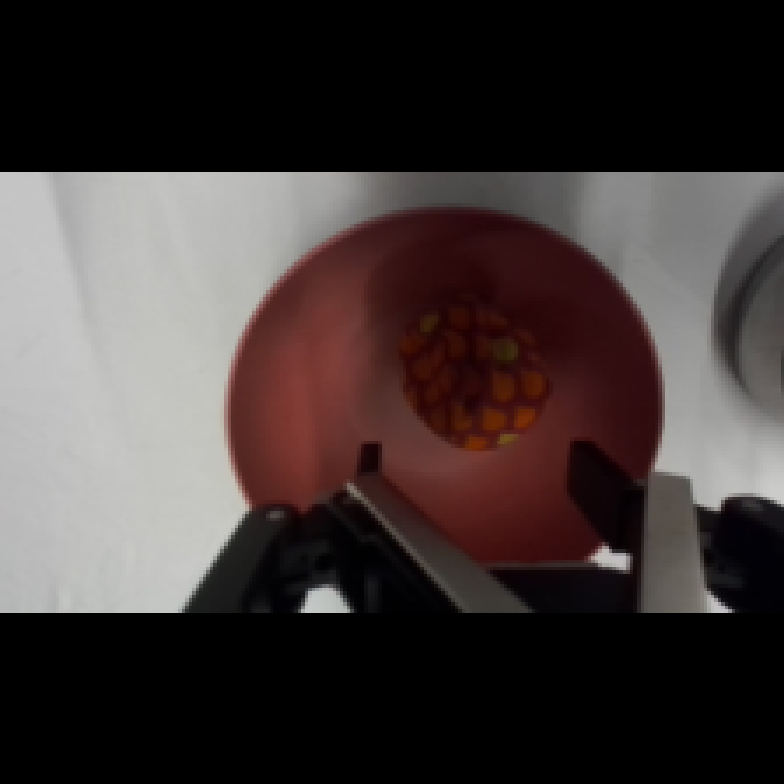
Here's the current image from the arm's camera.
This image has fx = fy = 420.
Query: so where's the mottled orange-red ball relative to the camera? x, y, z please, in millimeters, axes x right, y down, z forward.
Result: (39, -10, 205)
